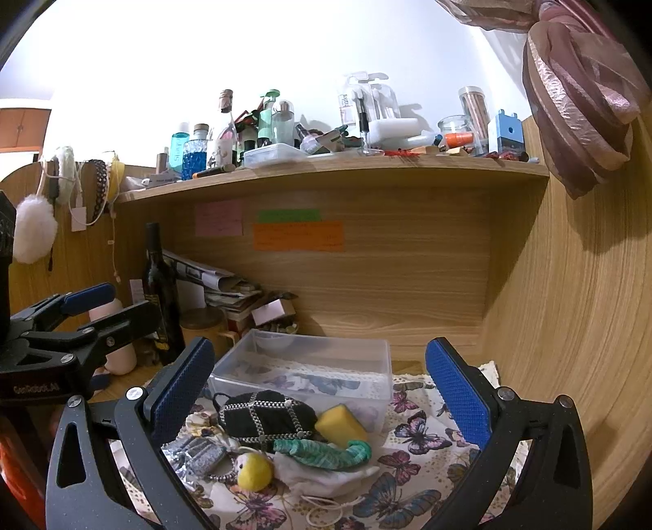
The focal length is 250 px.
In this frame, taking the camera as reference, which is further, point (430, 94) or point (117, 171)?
point (430, 94)

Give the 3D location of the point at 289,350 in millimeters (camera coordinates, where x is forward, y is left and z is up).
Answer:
(459, 57, -150)

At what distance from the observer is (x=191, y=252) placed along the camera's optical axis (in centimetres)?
61.1

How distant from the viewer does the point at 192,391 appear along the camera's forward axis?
0.083m

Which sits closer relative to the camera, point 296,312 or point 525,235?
point 525,235

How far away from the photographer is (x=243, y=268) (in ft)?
1.912

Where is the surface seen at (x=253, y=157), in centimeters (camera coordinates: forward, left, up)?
(28.1, 8.0, 13.9)

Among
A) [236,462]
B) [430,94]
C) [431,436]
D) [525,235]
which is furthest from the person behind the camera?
[430,94]

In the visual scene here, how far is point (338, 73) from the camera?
0.447 metres

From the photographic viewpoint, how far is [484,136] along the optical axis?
31.8cm

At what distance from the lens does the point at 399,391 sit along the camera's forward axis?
37.4 cm

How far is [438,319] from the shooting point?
1.622 ft

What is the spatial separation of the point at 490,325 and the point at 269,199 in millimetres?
540

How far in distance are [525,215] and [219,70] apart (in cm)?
79.9

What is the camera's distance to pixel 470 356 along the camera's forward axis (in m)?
0.448

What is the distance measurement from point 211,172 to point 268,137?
0.161 metres

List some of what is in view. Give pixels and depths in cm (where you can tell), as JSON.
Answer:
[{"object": "white cloth mask", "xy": [322, 473], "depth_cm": 19.6}, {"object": "butterfly-print cloth", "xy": [416, 432], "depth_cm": 27.7}, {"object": "clear plastic bin", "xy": [306, 351]}]

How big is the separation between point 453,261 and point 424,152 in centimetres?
28.5
